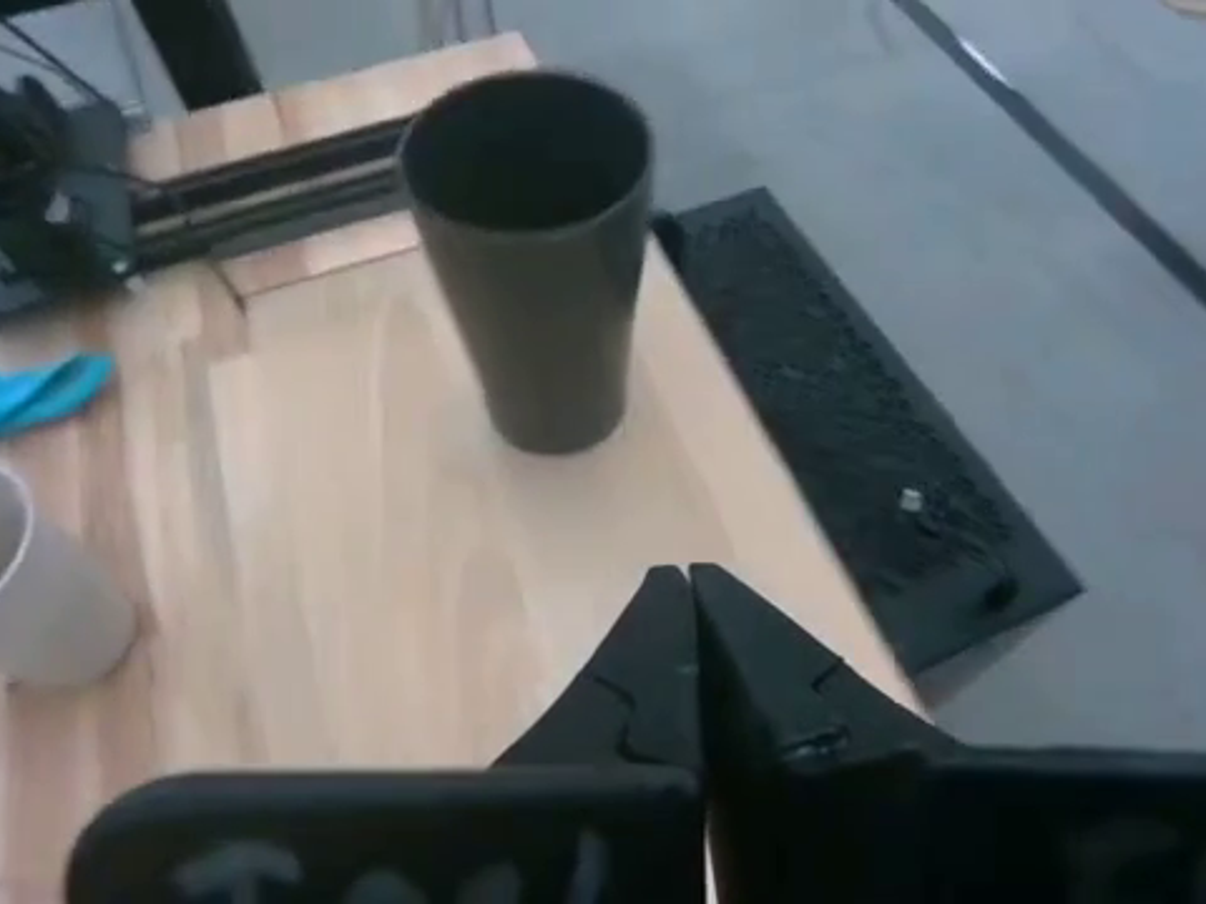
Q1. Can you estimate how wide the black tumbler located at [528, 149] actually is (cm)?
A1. 6.7 centimeters.

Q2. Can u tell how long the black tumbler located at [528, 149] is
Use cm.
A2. 13.8 centimeters.

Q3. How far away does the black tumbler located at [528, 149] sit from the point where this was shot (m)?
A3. 0.276 meters.

